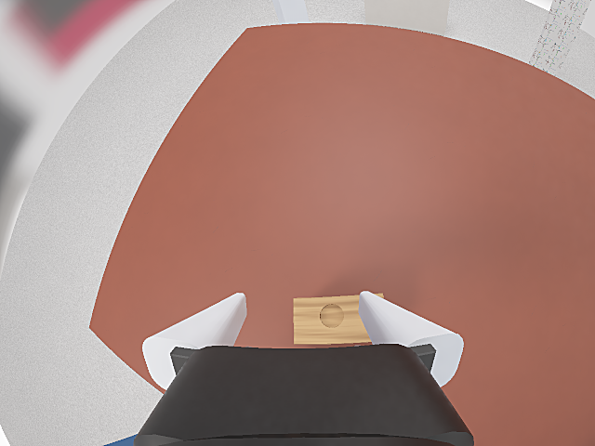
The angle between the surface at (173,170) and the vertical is 90°.
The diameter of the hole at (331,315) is 2 centimetres.
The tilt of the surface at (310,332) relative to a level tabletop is 0°.
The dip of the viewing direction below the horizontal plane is 66°.
